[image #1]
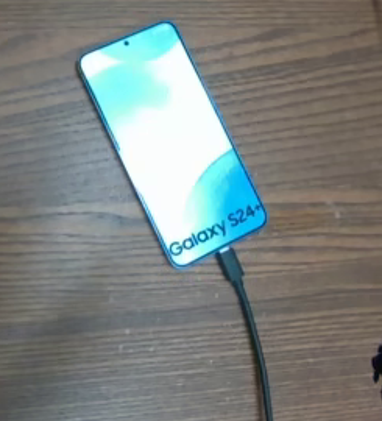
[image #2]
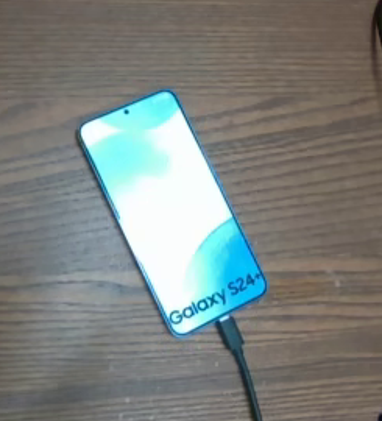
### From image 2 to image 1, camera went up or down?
Down.

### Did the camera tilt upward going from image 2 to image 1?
No.

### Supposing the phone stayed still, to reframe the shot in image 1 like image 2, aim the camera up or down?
Up.

